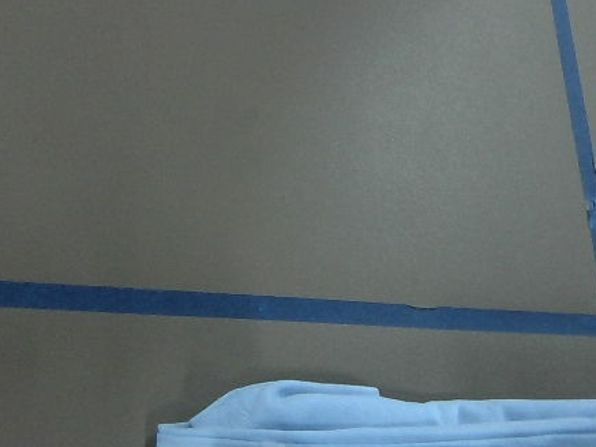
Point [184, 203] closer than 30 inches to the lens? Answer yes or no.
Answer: yes
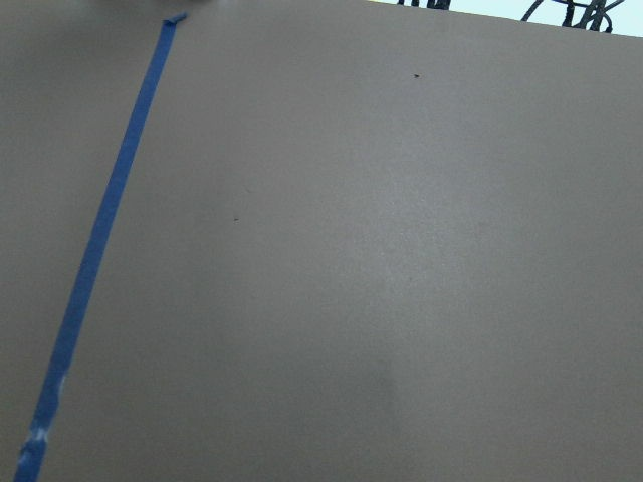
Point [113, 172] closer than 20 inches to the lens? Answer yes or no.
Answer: yes
